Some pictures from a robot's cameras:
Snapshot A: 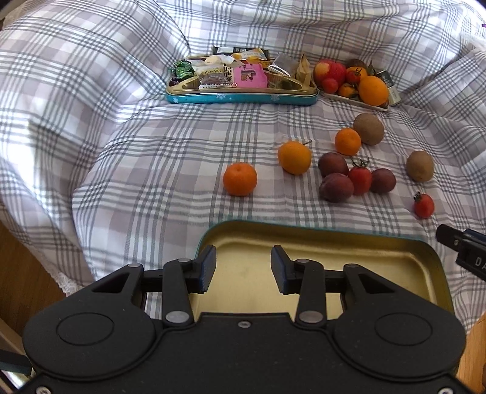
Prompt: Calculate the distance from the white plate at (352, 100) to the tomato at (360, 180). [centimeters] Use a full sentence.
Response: The estimated distance from the tomato at (360, 180) to the white plate at (352, 100) is 25.8 centimetres.

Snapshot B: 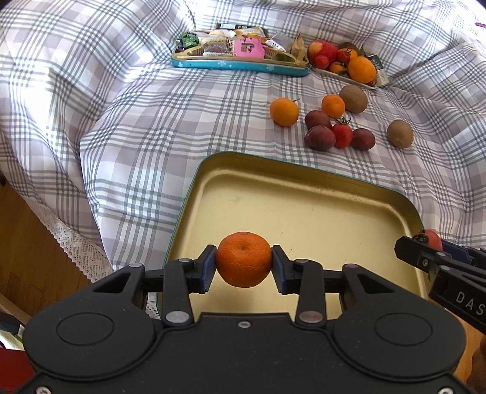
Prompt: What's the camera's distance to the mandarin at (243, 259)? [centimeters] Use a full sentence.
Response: The distance between the lens and the mandarin at (243, 259) is 12.5 centimetres.

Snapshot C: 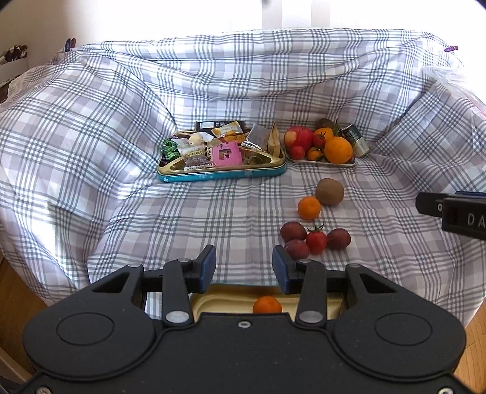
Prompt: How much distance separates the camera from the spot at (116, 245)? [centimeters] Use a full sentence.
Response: From the lens, the spot at (116, 245) is about 35.5 centimetres away.

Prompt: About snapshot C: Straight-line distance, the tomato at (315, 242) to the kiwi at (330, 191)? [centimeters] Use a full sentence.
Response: A string stretched from the tomato at (315, 242) to the kiwi at (330, 191) would measure 12.2 centimetres.

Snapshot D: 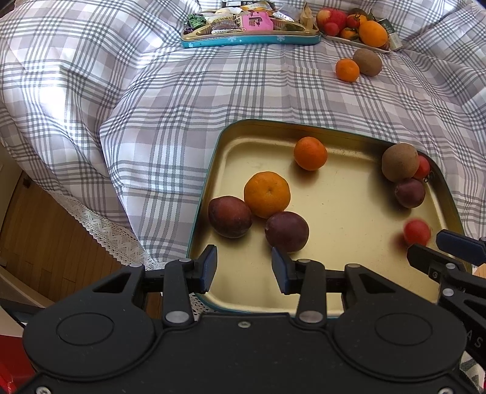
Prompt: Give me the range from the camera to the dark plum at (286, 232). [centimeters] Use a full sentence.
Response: The dark plum at (286, 232) has a depth from the camera of 18.6 centimetres.

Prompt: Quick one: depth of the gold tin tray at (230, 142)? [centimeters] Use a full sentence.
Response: From the viewpoint of this photo, the gold tin tray at (230, 142) is 27.0 centimetres away.

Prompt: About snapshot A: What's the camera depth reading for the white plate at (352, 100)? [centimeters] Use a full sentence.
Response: The z-distance from the camera to the white plate at (352, 100) is 41.9 centimetres.

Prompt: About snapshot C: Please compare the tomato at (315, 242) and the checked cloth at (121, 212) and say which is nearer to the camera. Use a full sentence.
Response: Of the checked cloth at (121, 212) and the tomato at (315, 242), the one nearer the lens is the tomato.

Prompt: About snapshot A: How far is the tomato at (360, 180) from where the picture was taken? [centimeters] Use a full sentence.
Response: In camera coordinates, the tomato at (360, 180) has a depth of 26.3 centimetres.

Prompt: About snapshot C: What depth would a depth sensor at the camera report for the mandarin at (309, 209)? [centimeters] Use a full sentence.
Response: From where the picture was taken, the mandarin at (309, 209) is about 39.0 centimetres away.

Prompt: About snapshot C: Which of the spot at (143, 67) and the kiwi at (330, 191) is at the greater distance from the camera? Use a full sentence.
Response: Comparing the spot at (143, 67) with the kiwi at (330, 191), the object at greater depth is the spot at (143, 67).

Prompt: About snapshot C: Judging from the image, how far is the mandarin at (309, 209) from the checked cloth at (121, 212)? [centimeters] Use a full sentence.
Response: The mandarin at (309, 209) and the checked cloth at (121, 212) sit about 37.5 centimetres from each other.

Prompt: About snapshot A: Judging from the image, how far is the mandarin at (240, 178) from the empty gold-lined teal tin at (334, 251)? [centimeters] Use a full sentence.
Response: The empty gold-lined teal tin at (334, 251) lies at a distance from the mandarin at (240, 178) of about 13.8 centimetres.

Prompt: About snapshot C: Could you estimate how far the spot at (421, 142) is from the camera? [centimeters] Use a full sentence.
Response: The depth of the spot at (421, 142) is 43.1 centimetres.

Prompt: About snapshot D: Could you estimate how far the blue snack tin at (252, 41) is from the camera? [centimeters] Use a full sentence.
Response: The camera's distance to the blue snack tin at (252, 41) comes out to 38.1 centimetres.

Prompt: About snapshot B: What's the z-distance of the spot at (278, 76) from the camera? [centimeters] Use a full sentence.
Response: The estimated depth of the spot at (278, 76) from the camera is 41.7 centimetres.

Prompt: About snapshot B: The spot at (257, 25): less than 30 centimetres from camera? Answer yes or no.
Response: No.

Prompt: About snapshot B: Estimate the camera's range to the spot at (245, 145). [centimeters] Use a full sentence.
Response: The camera's distance to the spot at (245, 145) comes out to 29.4 centimetres.

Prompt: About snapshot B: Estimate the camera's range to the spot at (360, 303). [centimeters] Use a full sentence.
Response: From the look of it, the spot at (360, 303) is 6.2 centimetres from the camera.

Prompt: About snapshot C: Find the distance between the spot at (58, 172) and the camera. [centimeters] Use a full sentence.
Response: Looking through the camera, the spot at (58, 172) is about 29.8 centimetres away.

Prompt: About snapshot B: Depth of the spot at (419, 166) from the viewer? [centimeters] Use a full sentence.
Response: Relative to the camera, the spot at (419, 166) sits at a depth of 31.6 centimetres.

